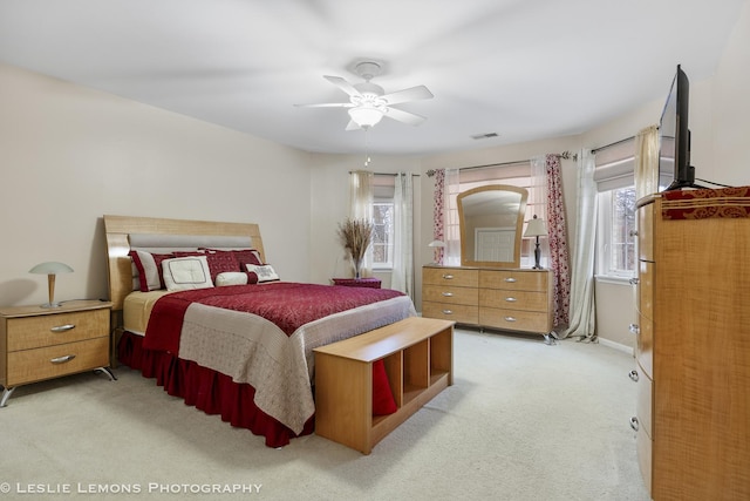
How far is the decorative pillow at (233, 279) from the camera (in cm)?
373.5
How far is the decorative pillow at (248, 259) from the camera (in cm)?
424.6
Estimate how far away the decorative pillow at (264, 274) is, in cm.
408.2
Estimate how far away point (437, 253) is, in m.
5.570
